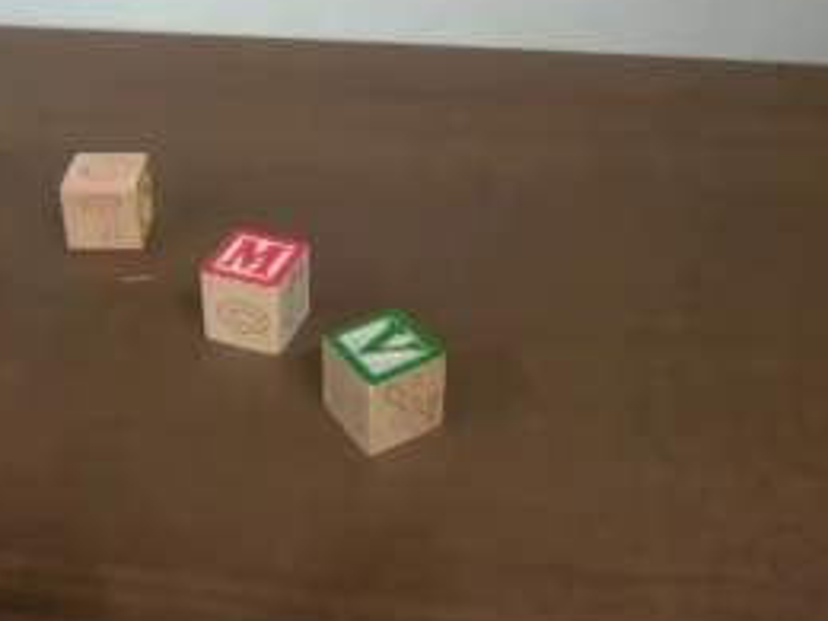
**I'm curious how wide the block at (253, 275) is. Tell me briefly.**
About 1.5 inches across.

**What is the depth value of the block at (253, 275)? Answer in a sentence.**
I'd estimate 14.6 inches.

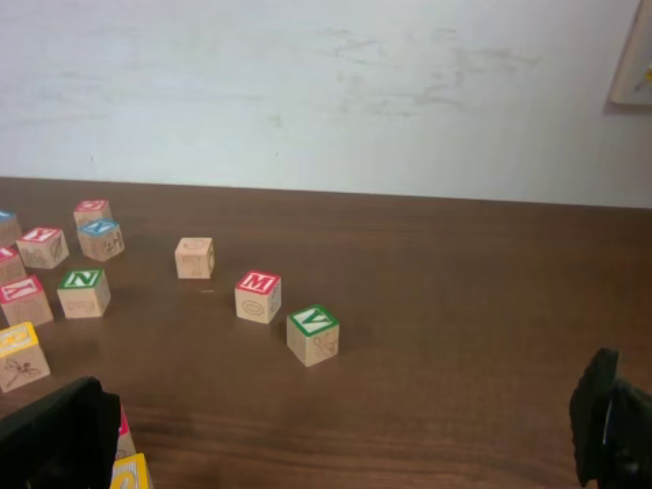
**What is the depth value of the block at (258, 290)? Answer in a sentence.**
I'd estimate 14.6 inches.

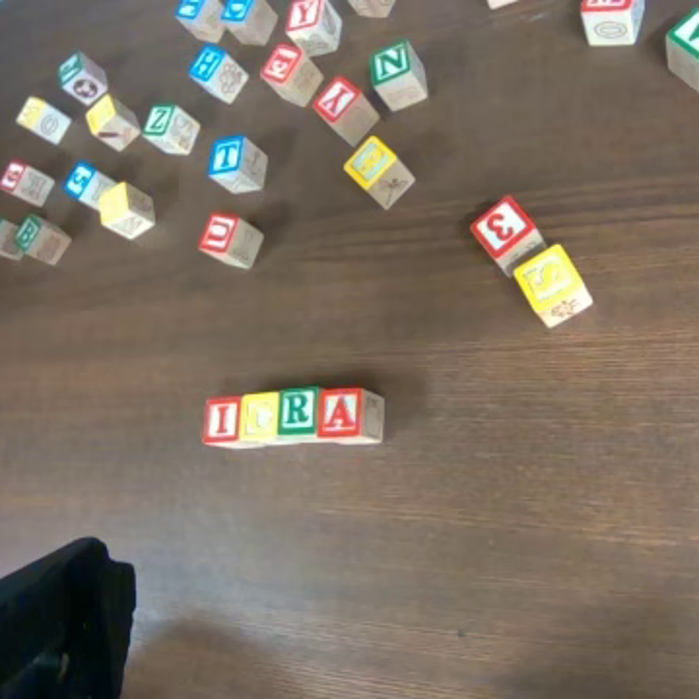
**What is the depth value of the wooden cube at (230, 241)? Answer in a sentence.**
I'd estimate 18.2 inches.

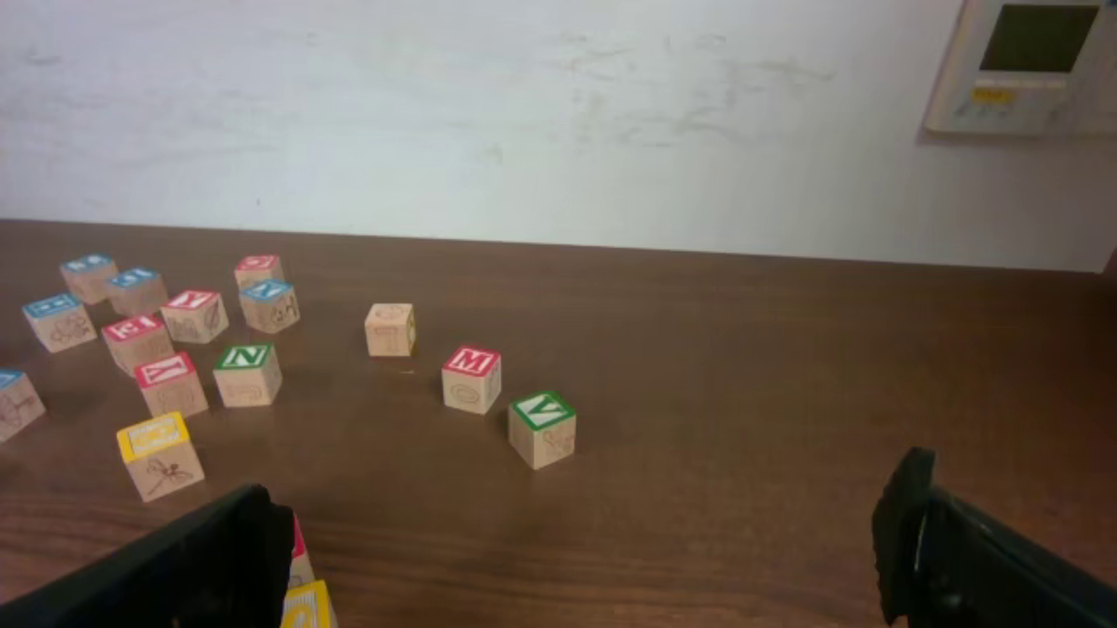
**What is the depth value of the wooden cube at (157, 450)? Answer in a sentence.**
I'd estimate 11.8 inches.

